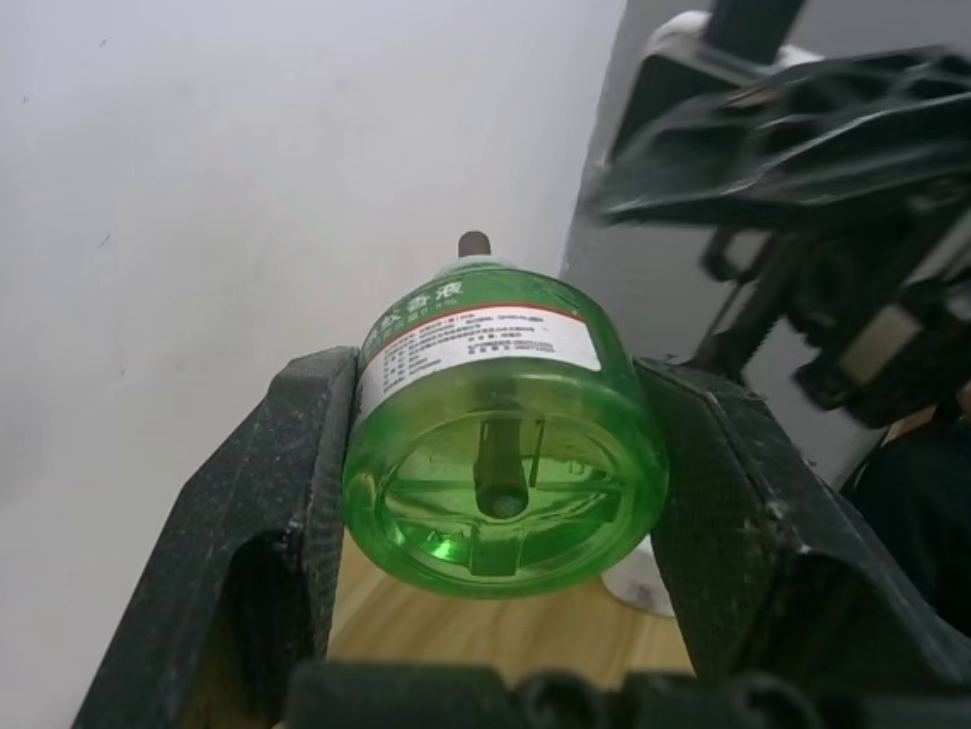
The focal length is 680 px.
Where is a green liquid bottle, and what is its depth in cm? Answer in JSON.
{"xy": [488, 457], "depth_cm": 8.3}
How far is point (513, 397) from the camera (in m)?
0.077
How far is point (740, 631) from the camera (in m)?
0.067
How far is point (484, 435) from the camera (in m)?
0.081
